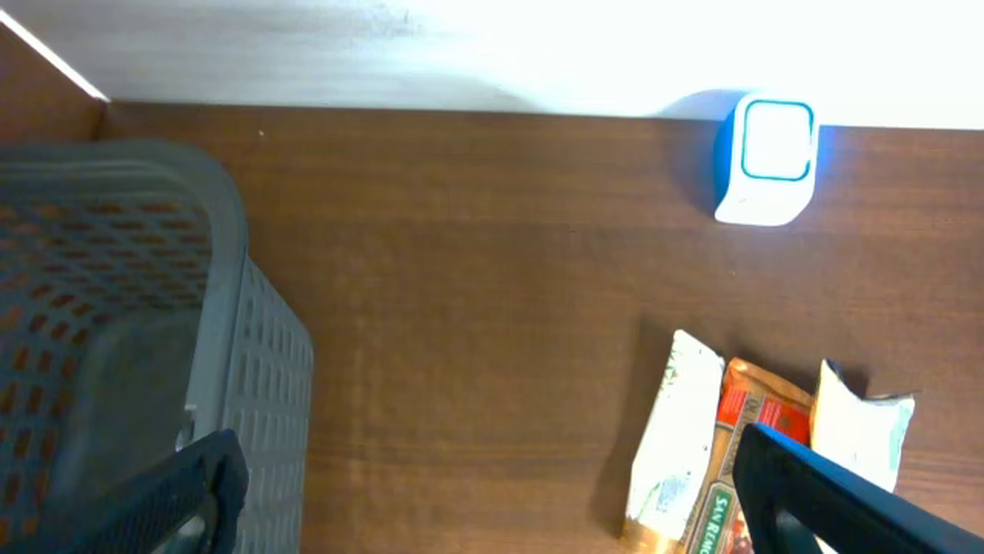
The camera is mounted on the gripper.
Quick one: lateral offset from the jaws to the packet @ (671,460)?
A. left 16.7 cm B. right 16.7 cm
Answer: B
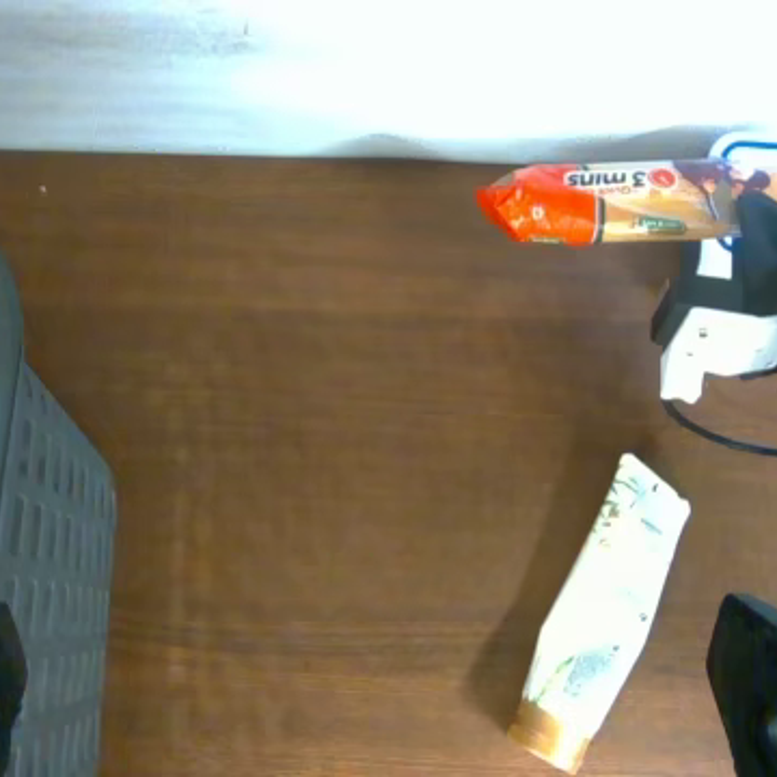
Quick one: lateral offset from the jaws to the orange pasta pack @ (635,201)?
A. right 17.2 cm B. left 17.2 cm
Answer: A
